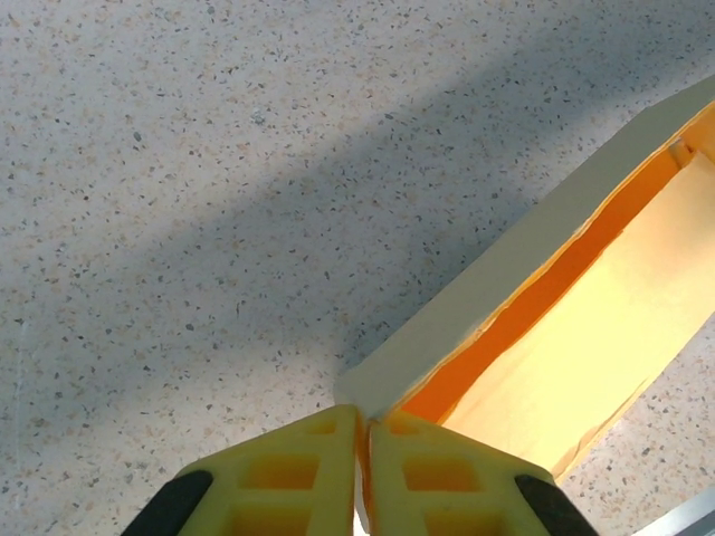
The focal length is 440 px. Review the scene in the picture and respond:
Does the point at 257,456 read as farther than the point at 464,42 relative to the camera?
No

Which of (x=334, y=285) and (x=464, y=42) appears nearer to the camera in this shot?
(x=334, y=285)

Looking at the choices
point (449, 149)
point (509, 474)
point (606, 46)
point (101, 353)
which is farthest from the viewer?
point (606, 46)

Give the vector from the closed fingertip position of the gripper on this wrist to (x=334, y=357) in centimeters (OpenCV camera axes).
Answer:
(-1.3, 1.1, 12.7)

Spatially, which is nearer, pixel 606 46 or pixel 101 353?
pixel 101 353

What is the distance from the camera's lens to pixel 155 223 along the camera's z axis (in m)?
0.222

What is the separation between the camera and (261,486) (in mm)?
69

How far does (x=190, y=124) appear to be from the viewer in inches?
9.18

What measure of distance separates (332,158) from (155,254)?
0.344 feet

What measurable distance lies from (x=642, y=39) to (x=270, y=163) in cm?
24.6

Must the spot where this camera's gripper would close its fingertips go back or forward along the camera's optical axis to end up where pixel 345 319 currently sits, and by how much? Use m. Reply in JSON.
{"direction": "forward", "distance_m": 0.131}

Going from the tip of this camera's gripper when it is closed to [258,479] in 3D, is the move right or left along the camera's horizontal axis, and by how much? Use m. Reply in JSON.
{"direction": "left", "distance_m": 0.017}

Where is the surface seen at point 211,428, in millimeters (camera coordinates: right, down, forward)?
(-70, 78, 209)

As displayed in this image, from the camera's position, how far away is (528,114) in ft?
0.836

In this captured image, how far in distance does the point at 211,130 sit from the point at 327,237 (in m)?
0.086

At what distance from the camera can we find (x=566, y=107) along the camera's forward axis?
0.258 meters

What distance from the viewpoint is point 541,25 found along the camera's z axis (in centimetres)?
26.6

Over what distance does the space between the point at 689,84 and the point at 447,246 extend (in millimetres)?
194

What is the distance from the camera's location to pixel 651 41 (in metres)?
0.272

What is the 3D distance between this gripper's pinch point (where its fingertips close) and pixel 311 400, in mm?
129

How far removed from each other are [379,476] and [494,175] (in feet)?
0.702

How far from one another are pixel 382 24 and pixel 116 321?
220 millimetres

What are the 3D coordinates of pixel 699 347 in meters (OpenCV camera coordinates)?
(0.192, 0.045, 0.241)

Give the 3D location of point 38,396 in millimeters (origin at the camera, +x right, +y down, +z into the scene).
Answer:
(-151, 61, 203)

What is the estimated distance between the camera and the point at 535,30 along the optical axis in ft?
0.869

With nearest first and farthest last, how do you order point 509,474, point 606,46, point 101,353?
point 509,474
point 101,353
point 606,46

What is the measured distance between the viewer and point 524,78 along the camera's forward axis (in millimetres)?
258
